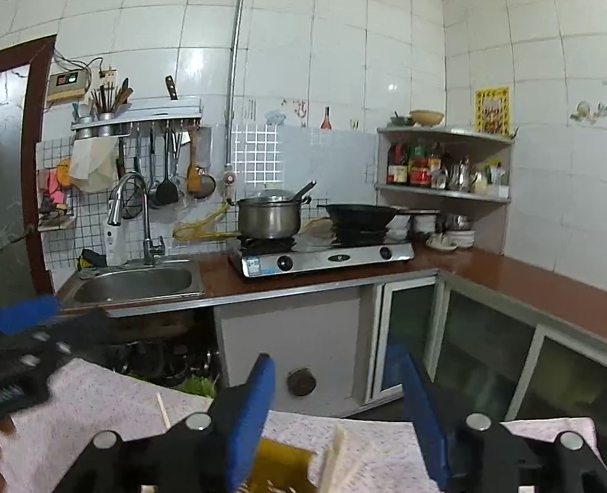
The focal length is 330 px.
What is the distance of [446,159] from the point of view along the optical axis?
1.70 m

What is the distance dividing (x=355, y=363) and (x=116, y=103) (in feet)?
5.11

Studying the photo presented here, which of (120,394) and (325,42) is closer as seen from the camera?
(120,394)

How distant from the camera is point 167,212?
1.37 m

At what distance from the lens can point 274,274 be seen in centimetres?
110.7

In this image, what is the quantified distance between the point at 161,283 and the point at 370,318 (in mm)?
826

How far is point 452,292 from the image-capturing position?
1.29 meters

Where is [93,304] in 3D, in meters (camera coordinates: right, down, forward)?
(-0.674, 0.166, 0.876)

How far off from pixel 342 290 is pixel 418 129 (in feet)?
3.09

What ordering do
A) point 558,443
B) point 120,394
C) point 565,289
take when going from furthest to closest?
point 565,289, point 120,394, point 558,443

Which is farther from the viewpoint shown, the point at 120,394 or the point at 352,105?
the point at 352,105

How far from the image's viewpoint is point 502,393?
3.361 feet

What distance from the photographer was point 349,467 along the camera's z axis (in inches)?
14.93

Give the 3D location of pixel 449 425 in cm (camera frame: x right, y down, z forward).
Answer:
(4.0, 5.0, 7.6)

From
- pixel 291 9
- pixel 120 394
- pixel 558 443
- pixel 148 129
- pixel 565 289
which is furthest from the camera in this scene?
pixel 291 9

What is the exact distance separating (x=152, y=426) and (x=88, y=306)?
0.61 metres

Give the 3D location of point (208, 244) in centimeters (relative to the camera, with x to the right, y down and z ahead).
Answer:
(-45.2, -1.2, 151.5)

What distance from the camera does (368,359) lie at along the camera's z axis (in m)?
1.30

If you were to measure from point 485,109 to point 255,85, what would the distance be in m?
1.30

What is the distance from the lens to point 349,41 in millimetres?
1565

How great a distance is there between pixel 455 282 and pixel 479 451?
1.31 metres

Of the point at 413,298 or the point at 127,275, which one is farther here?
the point at 413,298

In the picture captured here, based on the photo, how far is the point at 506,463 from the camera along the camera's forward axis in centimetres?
5.6
